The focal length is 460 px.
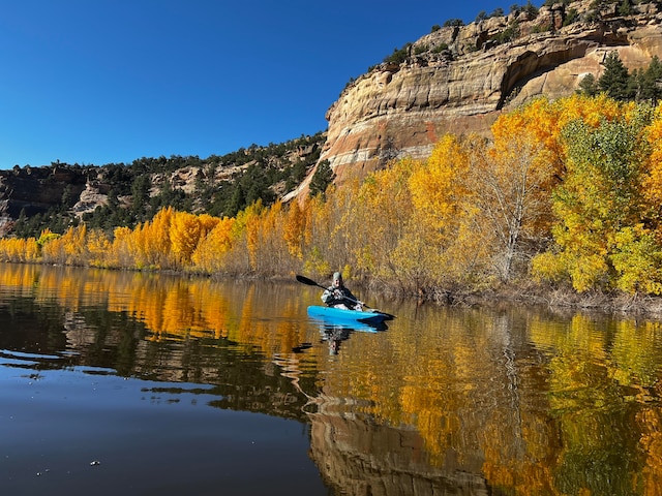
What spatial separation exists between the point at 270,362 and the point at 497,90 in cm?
6264

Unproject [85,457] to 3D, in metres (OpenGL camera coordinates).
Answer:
(-2.10, -1.79, -3.92)

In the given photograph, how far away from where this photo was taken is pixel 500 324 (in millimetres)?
14836

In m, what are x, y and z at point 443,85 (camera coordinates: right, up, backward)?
(15.73, 22.83, -64.31)

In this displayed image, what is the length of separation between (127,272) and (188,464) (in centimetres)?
6643

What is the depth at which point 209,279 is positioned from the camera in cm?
4981

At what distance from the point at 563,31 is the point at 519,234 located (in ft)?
163

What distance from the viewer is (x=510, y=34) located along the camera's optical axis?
227 feet

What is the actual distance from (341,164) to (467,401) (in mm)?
62673

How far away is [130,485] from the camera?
3.43m

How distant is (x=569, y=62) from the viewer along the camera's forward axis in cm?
5944

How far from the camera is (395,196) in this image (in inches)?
1266

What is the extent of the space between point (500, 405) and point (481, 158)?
78.9ft

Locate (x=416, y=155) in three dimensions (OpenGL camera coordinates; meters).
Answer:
(11.45, 12.43, -61.59)

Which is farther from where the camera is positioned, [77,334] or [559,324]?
[559,324]

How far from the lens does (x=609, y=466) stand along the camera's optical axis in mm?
4000

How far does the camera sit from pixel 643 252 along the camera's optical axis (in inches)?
761

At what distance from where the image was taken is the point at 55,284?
30.0 metres

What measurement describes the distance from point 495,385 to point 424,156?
187ft

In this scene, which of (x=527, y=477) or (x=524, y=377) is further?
(x=524, y=377)

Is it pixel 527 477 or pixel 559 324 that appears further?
pixel 559 324

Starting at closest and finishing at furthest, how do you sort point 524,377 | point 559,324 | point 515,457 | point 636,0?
point 515,457
point 524,377
point 559,324
point 636,0

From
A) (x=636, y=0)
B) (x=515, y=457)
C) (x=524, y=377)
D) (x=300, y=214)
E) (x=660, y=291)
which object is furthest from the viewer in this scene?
(x=636, y=0)
